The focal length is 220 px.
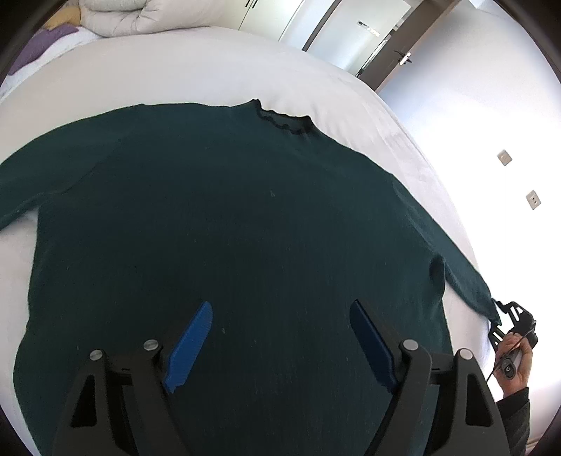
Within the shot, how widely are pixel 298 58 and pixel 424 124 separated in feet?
4.357

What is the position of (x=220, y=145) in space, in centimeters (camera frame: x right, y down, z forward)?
(-6.6, -10.5, 21.3)

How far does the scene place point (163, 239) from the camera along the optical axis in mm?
141

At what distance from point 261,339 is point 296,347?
1.11 inches

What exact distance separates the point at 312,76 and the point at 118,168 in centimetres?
65.7

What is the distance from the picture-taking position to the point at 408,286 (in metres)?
0.224

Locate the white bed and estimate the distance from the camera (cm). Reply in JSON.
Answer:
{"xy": [210, 67], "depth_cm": 32.9}

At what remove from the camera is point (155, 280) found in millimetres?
126

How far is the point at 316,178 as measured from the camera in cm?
25.1

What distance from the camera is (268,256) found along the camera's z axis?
171mm

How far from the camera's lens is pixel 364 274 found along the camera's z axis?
20.4 cm

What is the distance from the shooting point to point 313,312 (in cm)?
16.3

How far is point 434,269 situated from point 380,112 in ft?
2.206

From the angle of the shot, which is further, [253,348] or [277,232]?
[277,232]

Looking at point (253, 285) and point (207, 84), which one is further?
point (207, 84)

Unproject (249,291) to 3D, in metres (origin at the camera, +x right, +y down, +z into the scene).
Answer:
(-0.022, 0.036, 0.151)

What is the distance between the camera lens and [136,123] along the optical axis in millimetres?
181

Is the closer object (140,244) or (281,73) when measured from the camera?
(140,244)
